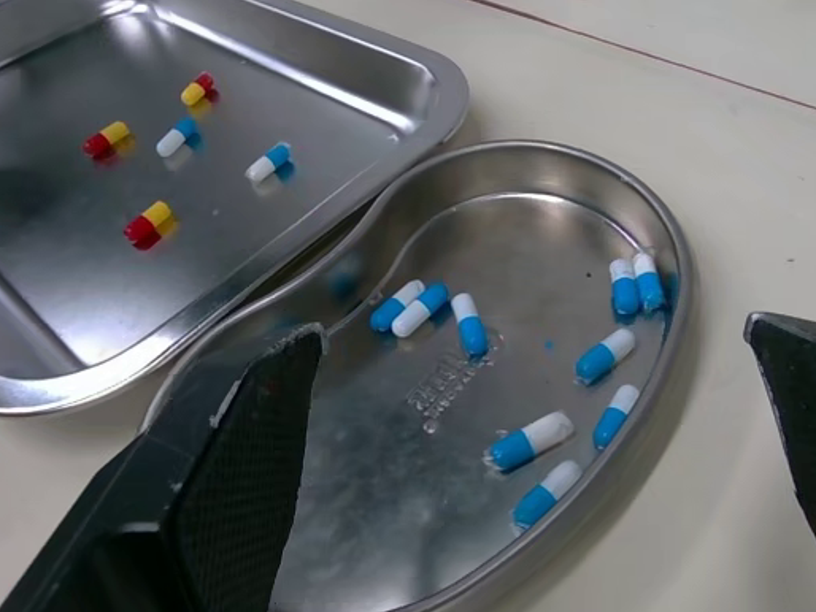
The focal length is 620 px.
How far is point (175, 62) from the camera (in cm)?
33.5
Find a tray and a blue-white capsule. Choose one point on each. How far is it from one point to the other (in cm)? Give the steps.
Tray: pixel (402, 544), depth ≈ 15.6 cm
Blue-white capsule: pixel (380, 321), depth ≈ 20.0 cm
Offset across the image ≈ 5.6 cm
Depth offset = 20.0 - 15.6 = 4.4 cm
Distance = √(offset across the image² + depth offset²) = √(5.6² + 4.4²) = 7.1 cm
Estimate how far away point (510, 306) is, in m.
0.20
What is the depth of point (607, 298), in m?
0.20
